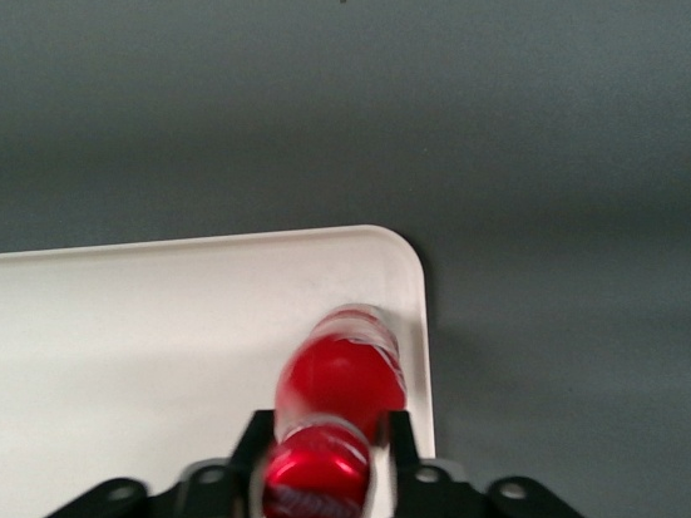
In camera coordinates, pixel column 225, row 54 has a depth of 321 mm.
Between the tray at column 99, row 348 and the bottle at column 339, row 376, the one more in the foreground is the bottle.
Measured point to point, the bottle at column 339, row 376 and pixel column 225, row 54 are 250 mm apart.
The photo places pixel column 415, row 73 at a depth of 307 mm.
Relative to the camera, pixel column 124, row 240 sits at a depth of 321 mm.
